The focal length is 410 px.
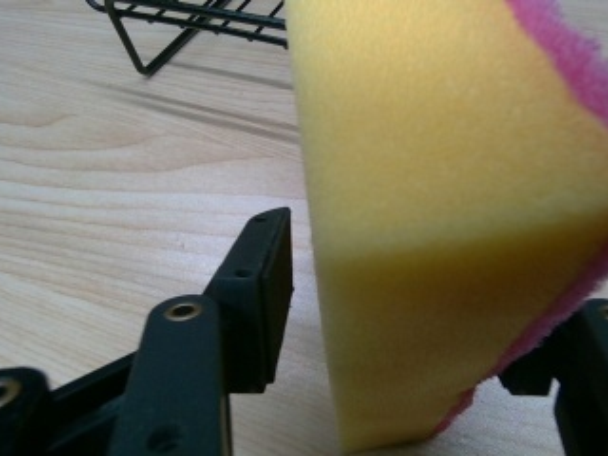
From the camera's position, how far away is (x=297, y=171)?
0.593ft

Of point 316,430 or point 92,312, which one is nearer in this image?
point 316,430

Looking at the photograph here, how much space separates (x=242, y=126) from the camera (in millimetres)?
202

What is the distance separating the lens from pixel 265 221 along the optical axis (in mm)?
100

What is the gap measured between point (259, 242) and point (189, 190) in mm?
101

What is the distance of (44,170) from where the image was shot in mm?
197

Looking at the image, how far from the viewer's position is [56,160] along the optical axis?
200mm

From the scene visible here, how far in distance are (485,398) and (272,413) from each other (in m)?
0.065

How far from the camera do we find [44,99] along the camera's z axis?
22.9cm

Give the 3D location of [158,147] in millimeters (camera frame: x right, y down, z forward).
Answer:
(-67, -38, 198)

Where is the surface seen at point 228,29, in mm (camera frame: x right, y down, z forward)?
(-33, -88, 185)

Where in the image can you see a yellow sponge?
(453,219)

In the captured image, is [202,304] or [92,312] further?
[92,312]

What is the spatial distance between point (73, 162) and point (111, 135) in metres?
0.021

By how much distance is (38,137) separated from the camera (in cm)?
21.0

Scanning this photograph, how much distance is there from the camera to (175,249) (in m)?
0.164

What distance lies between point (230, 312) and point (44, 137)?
0.604 feet

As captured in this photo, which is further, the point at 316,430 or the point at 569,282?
the point at 316,430
